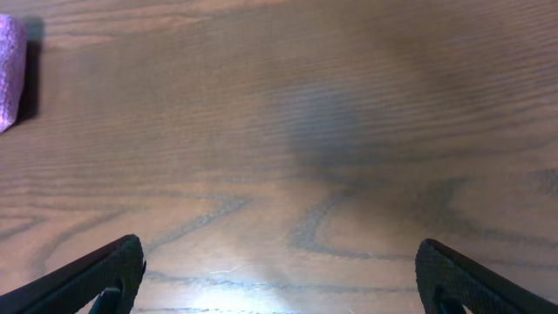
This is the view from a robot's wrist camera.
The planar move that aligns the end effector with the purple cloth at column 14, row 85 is 26.2 cm to the left and 1.9 cm up.
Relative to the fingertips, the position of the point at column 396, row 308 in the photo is lower.
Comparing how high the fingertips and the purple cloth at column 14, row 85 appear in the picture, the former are lower.
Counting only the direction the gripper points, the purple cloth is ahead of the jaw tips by 20.9 cm.
